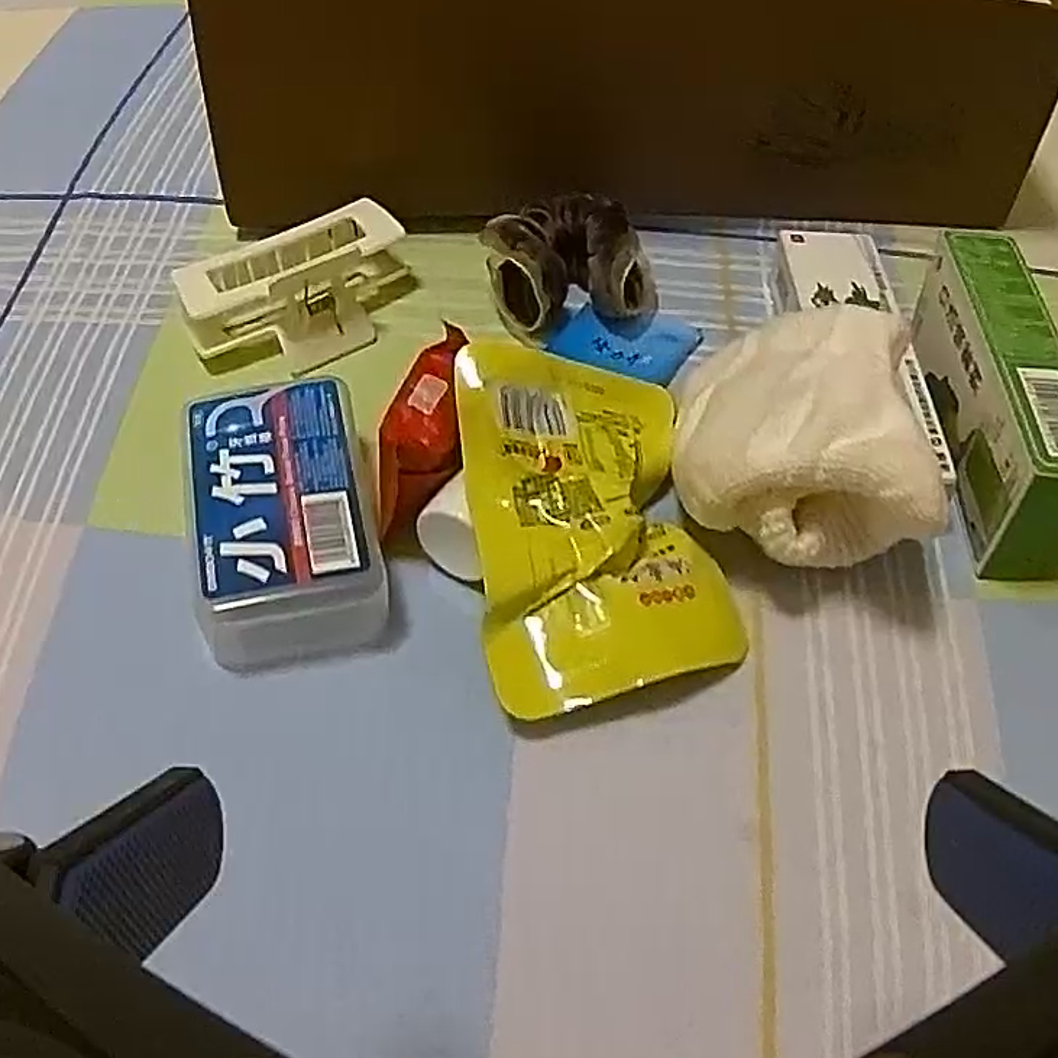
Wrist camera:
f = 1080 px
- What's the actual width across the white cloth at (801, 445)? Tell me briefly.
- 7.3 cm, roughly.
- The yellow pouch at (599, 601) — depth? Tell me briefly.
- 30.7 cm from the camera.
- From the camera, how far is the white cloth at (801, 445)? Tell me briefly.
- I'd estimate 29.3 cm.
